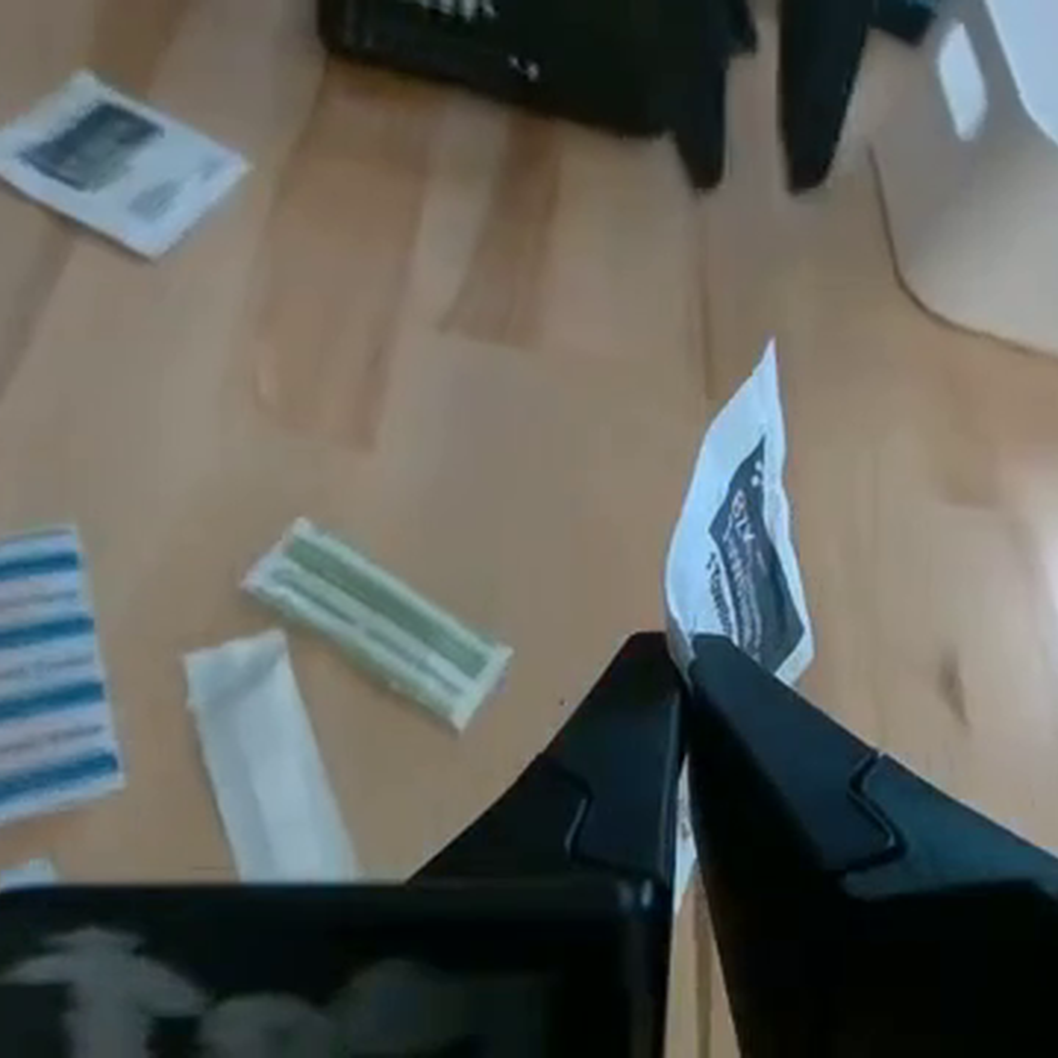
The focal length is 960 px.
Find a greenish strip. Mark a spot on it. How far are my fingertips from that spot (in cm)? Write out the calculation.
Where the fingertips would meet: at (700, 685), depth ≈ 10.9 cm
Greenish strip: at (368, 636), depth ≈ 22.3 cm
Forward = object depth - fingertip depth = 22.3 - 10.9 = 11.4 cm
Right of the fingertips ≈ -6.6 cm
Down from the fingertips ≈ 0.8 cm
Distance = sqrt(forward^2 + right^2 + down^2) = sqrt(11.4^2 + (-6.6)^2 + 0.8^2) = 13.2 cm
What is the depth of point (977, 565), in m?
0.306
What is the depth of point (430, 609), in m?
0.232
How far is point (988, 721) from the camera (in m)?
0.274
